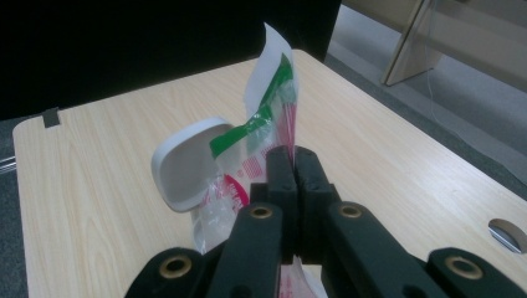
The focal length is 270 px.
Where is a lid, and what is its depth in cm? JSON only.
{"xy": [183, 164], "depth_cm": 19.9}
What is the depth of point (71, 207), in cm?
33.8
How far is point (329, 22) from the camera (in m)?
1.422
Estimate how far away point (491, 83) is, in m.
1.930
